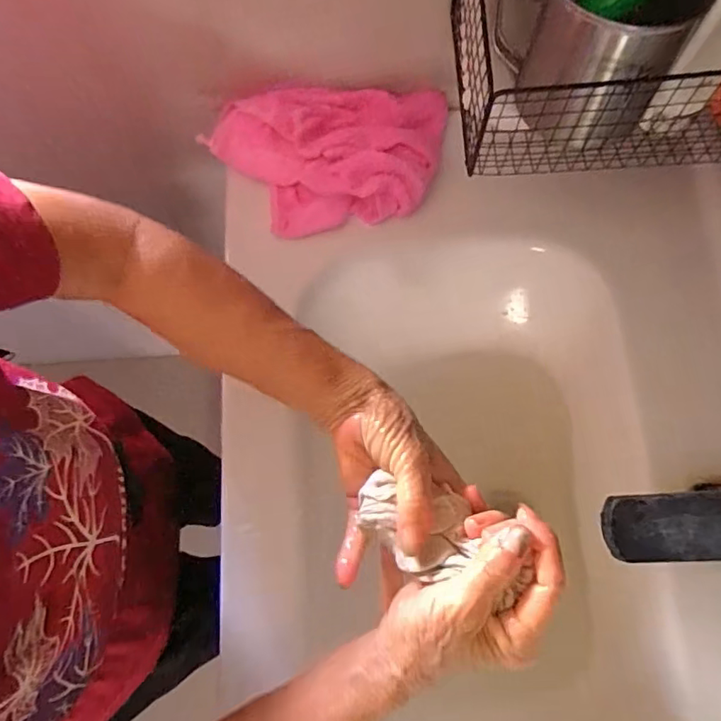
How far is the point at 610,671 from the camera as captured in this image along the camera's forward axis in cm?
47.2

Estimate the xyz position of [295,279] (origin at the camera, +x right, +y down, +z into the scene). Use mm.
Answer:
(-64, -81, 535)

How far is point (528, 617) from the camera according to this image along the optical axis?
0.947 feet

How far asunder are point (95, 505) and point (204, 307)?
0.139m

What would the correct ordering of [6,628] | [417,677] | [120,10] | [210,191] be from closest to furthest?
[6,628] → [417,677] → [120,10] → [210,191]

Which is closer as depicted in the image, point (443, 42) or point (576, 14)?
point (576, 14)

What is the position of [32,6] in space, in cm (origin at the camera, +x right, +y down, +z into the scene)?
(-24.9, -26.8, 40.8)

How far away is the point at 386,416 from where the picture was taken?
1.130 ft

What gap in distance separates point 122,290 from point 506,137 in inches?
10.34

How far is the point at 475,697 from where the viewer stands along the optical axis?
496mm

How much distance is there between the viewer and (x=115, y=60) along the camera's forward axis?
1.528 ft

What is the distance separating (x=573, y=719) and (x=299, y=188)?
1.733 feet

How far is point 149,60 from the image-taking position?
470 mm

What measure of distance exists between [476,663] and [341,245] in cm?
36.7

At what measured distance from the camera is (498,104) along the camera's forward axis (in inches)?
12.70

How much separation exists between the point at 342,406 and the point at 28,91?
407 mm

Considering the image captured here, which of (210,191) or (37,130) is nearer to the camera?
(37,130)

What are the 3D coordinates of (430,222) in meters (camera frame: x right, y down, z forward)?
(0.068, -0.133, 0.519)

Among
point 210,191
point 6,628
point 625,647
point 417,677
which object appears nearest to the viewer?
point 6,628

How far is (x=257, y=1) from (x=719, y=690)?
661mm

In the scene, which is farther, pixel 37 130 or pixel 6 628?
pixel 37 130

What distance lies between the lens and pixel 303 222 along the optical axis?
511 millimetres

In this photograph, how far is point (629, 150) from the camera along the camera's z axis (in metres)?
0.372
